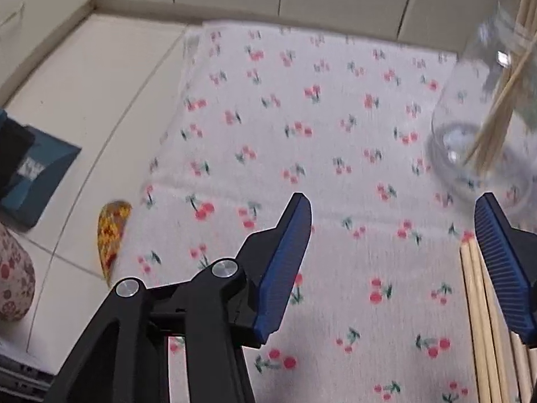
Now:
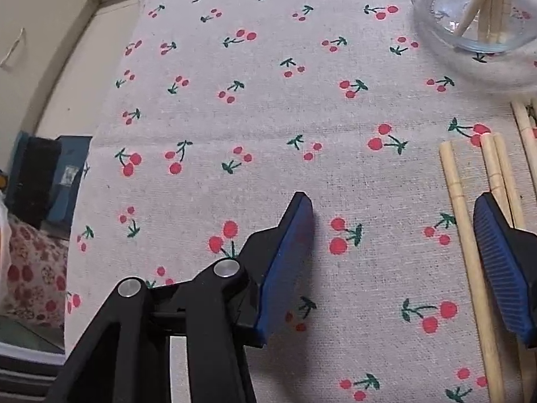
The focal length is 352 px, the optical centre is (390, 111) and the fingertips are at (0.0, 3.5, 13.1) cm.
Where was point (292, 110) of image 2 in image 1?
[343, 200]
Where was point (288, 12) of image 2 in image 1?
[337, 120]
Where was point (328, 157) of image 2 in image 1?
[370, 238]
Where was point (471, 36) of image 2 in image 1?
[469, 168]
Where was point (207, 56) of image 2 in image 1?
[270, 137]
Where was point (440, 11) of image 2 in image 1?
[448, 144]
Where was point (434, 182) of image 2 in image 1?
[438, 263]
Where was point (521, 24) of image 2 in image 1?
[502, 163]
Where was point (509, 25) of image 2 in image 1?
[494, 164]
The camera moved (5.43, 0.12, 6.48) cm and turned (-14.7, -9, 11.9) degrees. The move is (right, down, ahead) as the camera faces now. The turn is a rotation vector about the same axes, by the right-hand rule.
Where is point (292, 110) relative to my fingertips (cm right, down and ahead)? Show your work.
In image 1: (343, 200)
Lens distortion: small
With the camera's turn undone = (343, 200) rotated by (14.7, 9, -11.9) degrees = (409, 110)
Parallax in x = 409 - 292 = 117 px
Pixels from centre = 409 - 390 = 19 px
Depth = (focal length * move right - pixels from centre * move ahead) / parallax = (352 * 5.43 - 19 * 6.48) / 117 = (1911.36 - 123.12) / 117 = 1788.24 / 117 = 15.3 cm
Right of the camera: about -4.4 cm
Down from the camera: about -0.1 cm
Offset = (right, down, depth) - fingertips = (-4.4, -0.1, 15.3) - (0.0, 3.5, 13.1) = (-4.4, -3.6, 2.2) cm
Between the fingers? no
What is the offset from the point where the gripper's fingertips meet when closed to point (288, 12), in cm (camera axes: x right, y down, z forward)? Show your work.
In image 1: (337, 120)
Lens distortion: small
With the camera's turn undone = (337, 120) rotated by (14.7, 9, -11.9) degrees = (386, 34)
Parallax in x = 386 - 288 = 98 px
Pixels from centre = 386 - 390 = -4 px
Depth = (focal length * move right - pixels from centre * move ahead) / parallax = (352 * 5.43 - (-4) * 6.48) / 98 = (1911.36 - (-25.92)) / 98 = 1937.28 / 98 = 19.8 cm
Right of the camera: about -6.1 cm
Down from the camera: about -5.9 cm
Offset = (right, down, depth) - fingertips = (-6.1, -5.9, 19.8) - (0.0, 3.5, 13.1) = (-6.1, -9.4, 6.7) cm
Between the fingers? no
